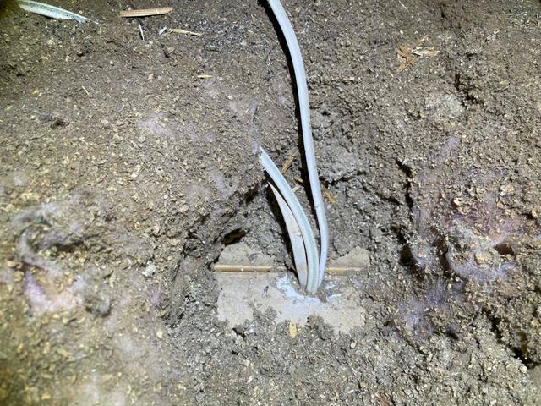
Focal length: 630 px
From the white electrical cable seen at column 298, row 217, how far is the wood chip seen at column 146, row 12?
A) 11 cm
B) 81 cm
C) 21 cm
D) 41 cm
C)

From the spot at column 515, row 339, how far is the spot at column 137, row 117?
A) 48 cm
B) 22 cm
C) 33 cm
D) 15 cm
C)

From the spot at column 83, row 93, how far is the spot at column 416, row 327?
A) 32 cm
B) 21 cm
A)

